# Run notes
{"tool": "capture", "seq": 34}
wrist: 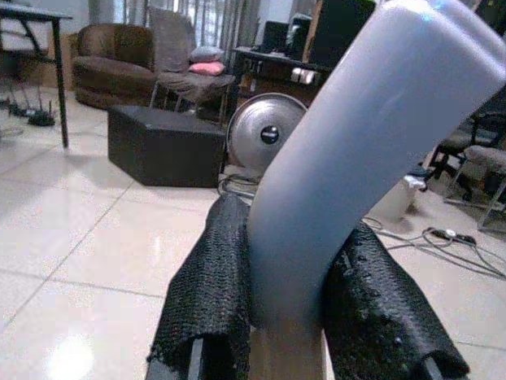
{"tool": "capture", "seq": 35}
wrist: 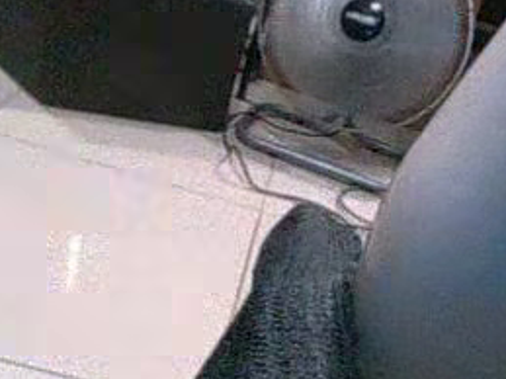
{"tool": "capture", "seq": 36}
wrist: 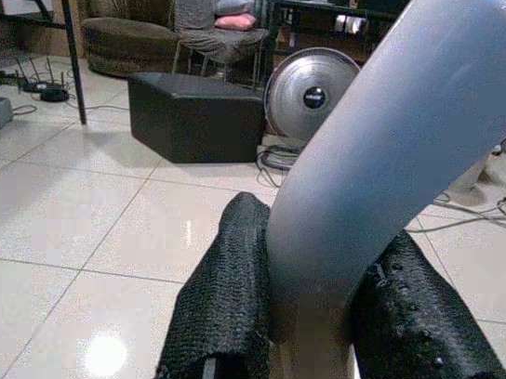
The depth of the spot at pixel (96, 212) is 1174 mm.
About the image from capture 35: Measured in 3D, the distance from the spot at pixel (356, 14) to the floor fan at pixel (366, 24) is 26 mm.
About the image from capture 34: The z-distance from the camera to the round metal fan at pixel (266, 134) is 1470 mm.
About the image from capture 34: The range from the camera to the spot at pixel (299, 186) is 65 mm.
